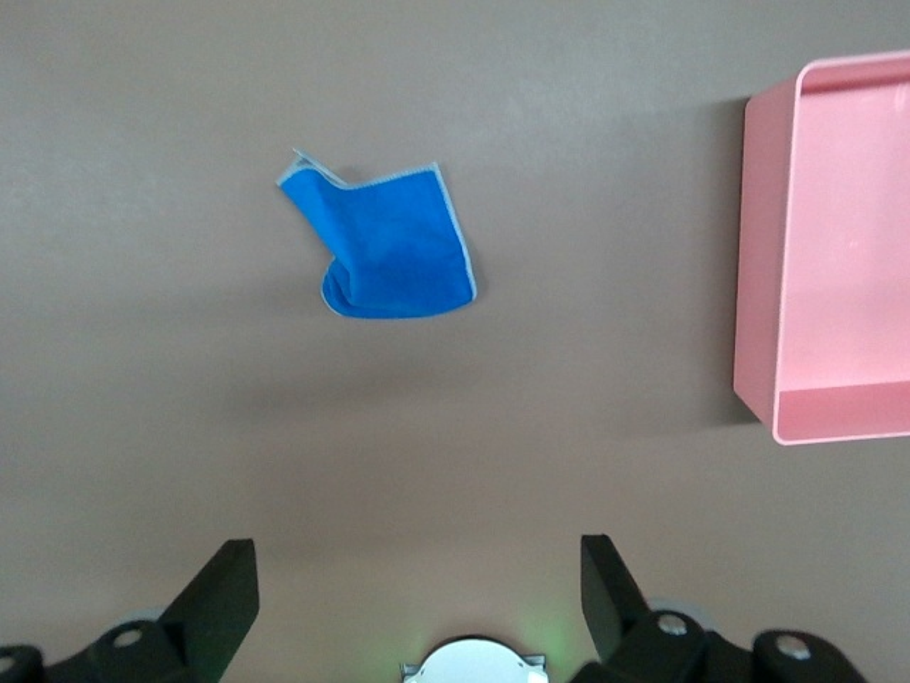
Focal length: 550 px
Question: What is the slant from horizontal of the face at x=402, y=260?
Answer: 35°

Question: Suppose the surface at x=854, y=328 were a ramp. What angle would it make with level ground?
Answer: 1°

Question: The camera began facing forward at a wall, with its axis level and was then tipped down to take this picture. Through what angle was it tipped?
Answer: 74°

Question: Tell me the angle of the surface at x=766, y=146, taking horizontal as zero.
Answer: 85°

